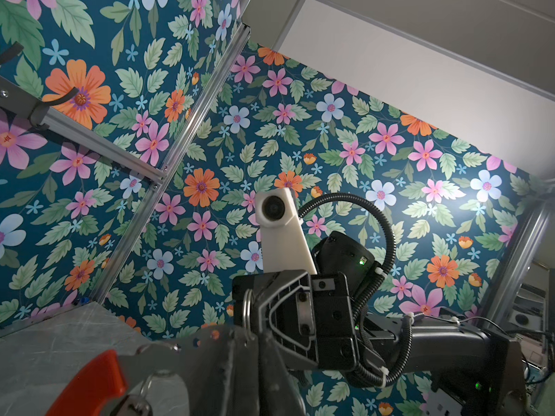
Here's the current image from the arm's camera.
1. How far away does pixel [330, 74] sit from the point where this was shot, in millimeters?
820
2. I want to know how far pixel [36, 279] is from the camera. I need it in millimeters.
438
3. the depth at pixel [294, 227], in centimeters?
21.7
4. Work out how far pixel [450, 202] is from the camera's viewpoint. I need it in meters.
0.758
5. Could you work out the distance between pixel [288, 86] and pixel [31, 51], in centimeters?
63.7
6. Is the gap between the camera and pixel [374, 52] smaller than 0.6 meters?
no
